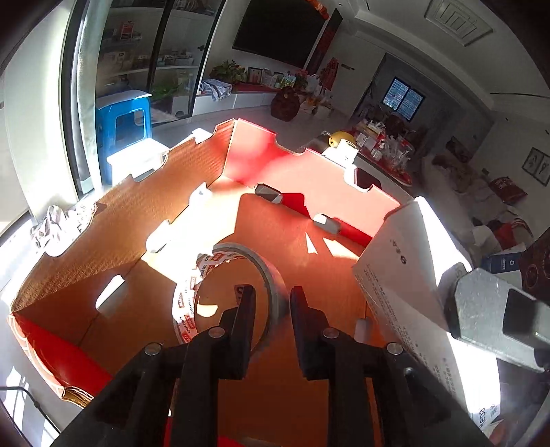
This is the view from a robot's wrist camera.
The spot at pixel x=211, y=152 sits 21.6 cm from the camera.
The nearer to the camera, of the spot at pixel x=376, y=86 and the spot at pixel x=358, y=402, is the spot at pixel x=358, y=402.
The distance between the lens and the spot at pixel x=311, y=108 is 295.1 cm.
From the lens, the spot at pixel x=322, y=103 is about 299.1 cm away.
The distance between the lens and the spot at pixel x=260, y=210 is 25.7 cm.
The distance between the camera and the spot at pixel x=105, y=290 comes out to 12.8 cm.
